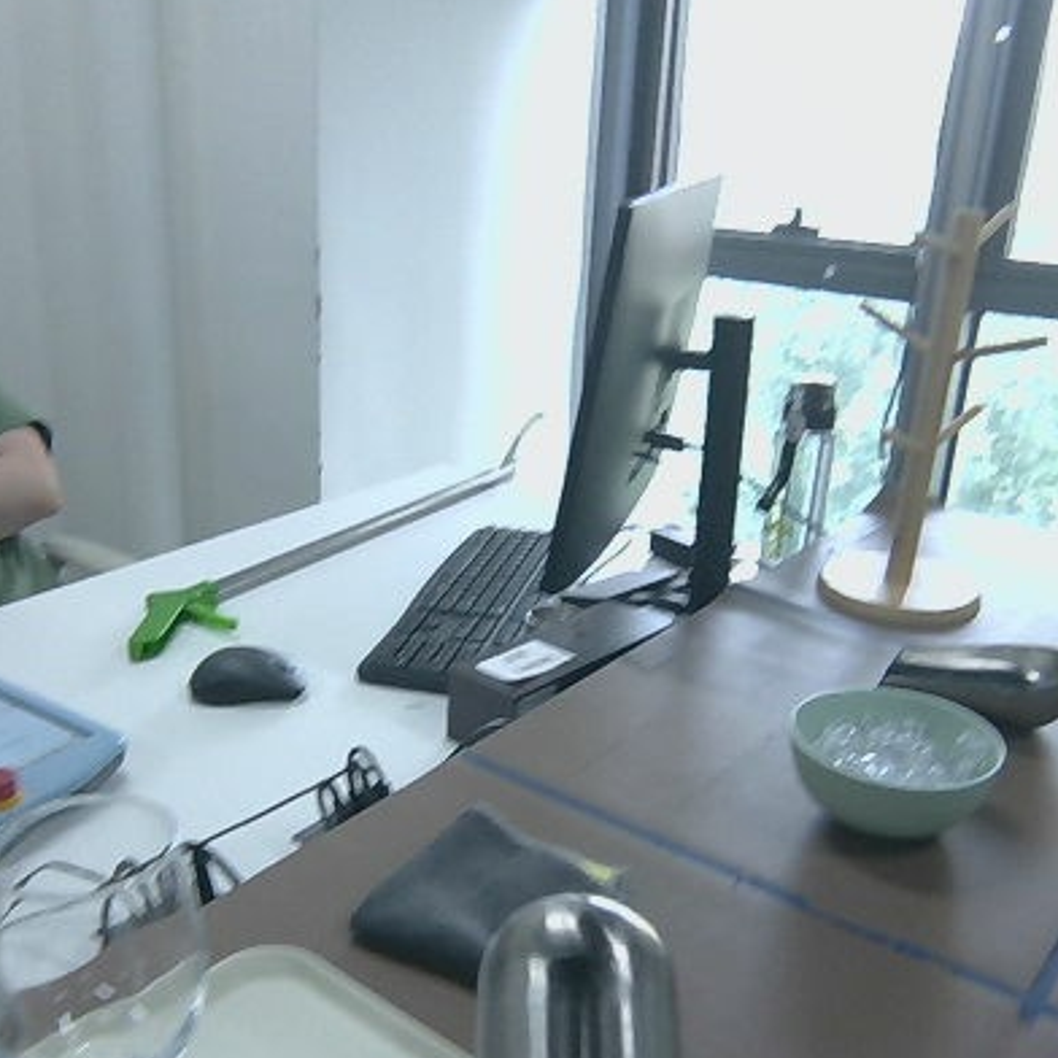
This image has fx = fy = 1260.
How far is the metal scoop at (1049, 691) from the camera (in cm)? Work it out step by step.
Actual span: about 4.4 cm
Edges: (1049, 649), (1049, 719)
Span in the image = 719 - 649 = 70 px
Depth = focal length * actual span / span in the image = 1260 * 4.4 / 70 = 79.2 cm
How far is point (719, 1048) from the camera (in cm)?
54.7
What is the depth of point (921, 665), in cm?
81.4
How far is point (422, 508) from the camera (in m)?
1.301
